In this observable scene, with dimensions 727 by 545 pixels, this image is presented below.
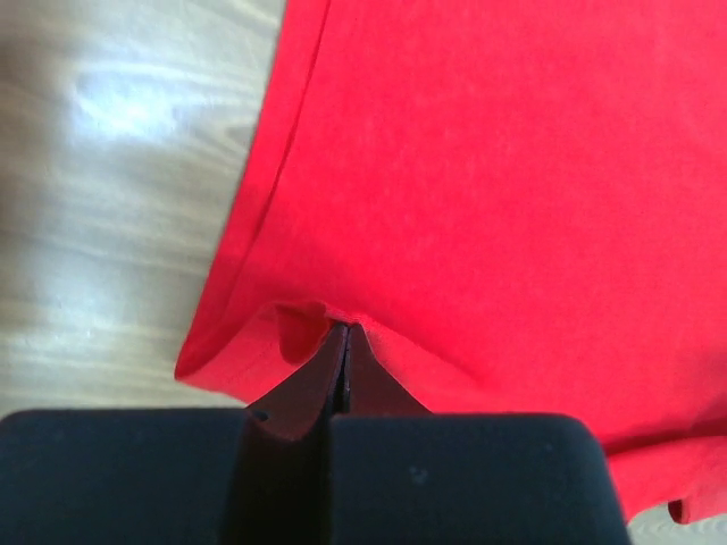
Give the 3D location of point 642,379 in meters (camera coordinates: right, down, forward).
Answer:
(0.205, 0.076, 0.328)

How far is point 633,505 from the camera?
0.353m

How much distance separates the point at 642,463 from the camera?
1.118 feet

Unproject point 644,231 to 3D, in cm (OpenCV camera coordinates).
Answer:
(18.8, -3.2, 29.8)

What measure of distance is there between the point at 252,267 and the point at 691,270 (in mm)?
314

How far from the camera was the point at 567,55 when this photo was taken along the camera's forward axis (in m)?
0.241

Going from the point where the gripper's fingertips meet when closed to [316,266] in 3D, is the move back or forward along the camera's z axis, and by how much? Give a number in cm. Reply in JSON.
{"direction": "forward", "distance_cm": 7.0}

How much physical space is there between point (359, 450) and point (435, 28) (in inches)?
8.86

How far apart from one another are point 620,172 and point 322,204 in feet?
0.638

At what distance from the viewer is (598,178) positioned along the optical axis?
27.1 cm

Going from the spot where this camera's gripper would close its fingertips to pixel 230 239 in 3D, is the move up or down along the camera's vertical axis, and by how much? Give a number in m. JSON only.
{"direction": "up", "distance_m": 0.036}

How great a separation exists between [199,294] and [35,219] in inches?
2.70

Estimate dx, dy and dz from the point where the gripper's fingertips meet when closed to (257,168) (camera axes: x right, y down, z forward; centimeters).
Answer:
(-4.2, -6.7, 4.8)

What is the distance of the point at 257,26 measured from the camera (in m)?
0.184

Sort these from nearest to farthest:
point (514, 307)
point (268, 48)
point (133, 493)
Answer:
point (133, 493) < point (268, 48) < point (514, 307)

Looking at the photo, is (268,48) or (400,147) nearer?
(268,48)

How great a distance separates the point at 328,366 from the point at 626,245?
0.267 metres

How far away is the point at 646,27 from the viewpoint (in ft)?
0.838

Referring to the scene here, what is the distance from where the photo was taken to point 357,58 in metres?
0.202

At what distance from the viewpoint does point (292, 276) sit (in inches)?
8.50

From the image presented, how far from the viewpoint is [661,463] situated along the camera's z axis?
0.349m

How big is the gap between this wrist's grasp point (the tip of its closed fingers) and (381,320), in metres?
0.094

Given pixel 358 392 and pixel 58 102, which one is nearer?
pixel 358 392

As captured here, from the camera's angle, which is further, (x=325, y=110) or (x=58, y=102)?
(x=325, y=110)

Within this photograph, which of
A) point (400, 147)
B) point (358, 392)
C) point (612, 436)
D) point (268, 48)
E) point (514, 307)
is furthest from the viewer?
point (612, 436)

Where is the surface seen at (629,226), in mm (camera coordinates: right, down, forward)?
(174, -34, 291)

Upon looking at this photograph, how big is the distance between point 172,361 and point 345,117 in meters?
0.139
